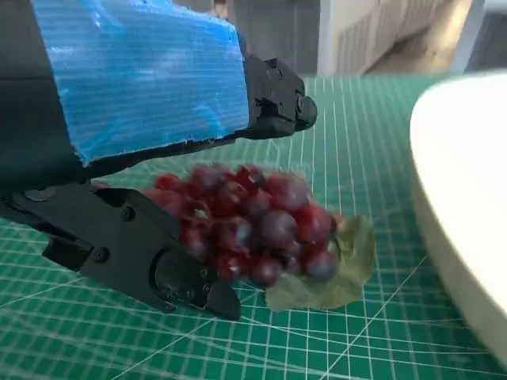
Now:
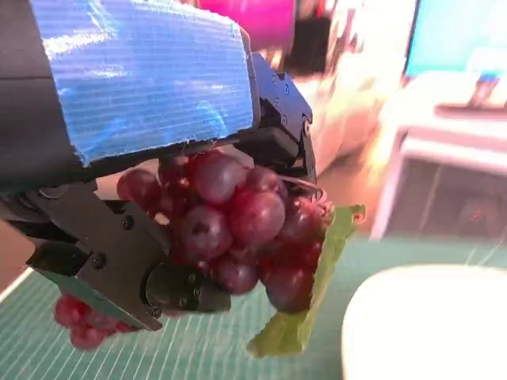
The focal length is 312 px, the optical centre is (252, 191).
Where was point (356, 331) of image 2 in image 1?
[427, 129]
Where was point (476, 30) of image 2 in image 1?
out of view
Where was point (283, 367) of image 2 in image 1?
[336, 188]
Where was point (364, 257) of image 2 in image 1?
hidden
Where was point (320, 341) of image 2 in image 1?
[378, 167]
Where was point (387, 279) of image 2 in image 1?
[469, 85]
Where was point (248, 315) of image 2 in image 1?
[296, 149]
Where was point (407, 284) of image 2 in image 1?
[495, 92]
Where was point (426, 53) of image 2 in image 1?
out of view
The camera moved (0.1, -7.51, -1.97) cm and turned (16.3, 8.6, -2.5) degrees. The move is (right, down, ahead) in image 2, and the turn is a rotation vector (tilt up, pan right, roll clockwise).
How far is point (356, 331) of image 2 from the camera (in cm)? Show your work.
In image 1: (427, 129)
Lens distortion: small
Corrected for the turn = (427, 129) rotated by (-16.3, -8.6, 2.5) degrees = (368, 226)
Parallax in y = 226 − 331 = -105 px
Pixels from centre = 226 − 191 = 35 px
Depth = (focal length × move down − pixels from centre × move ahead) ÷ parallax = (312 × (-7.51) − 35 × (-1.97)) ÷ (-105) = (-2343.12 − (-68.95)) ÷ (-105) = -2274.17 ÷ (-105) = 21.7 cm
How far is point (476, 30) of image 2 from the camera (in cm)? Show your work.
In image 1: out of view, so can't triangulate
Depth by eye ≈ 98.3 cm
